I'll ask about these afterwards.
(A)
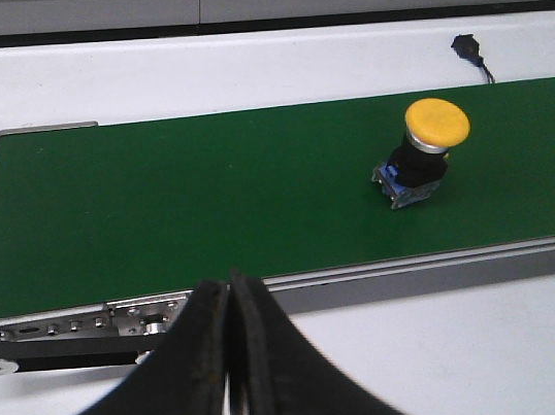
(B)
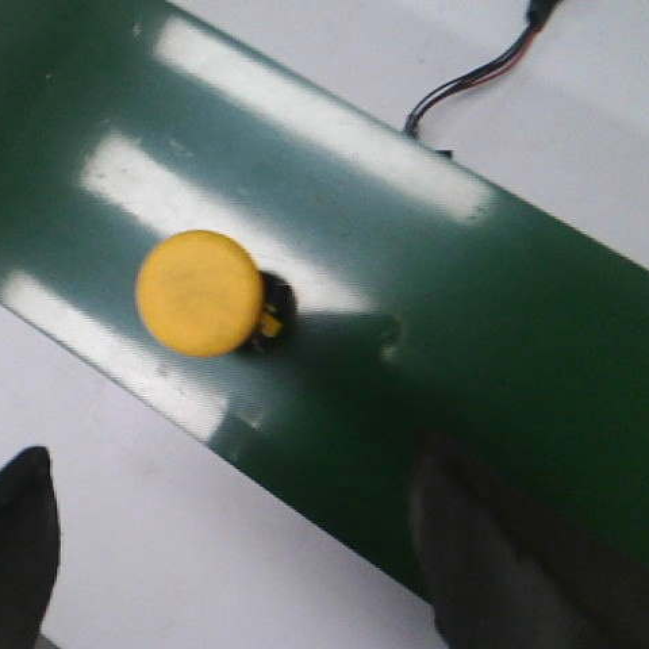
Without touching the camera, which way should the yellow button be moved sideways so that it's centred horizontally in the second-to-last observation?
left

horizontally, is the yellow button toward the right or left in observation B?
left

